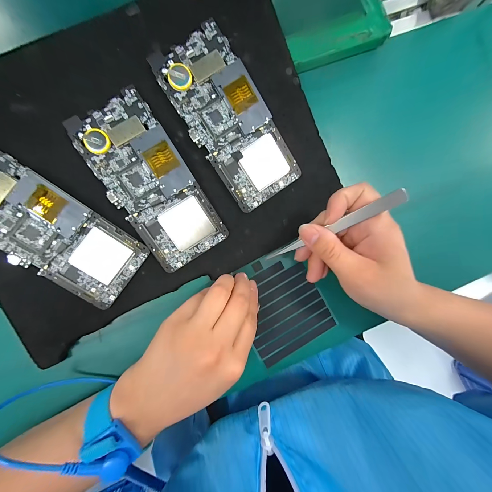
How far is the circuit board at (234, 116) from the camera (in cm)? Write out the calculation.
Edges: (181, 44), (271, 197)
Actual size ≈ 16.7 cm
Size in the image = √((271 − 181)² + (197 − 44)²) = 178 px
Focal length ≈ 210 px
Distance from the camera = focal length × actual size ÷ size in the image = 210 × 16.7 ÷ 178 = 19.7 cm
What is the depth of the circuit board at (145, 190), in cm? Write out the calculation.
Edges: (96, 109), (193, 259)
Actual size ≈ 16.5 cm
Size in the image = √((193 − 96)² + (259 − 109)²) = 179 px
Distance from the camera = focal length × actual size ÷ size in the image = 210 × 16.5 ÷ 179 = 19.4 cm
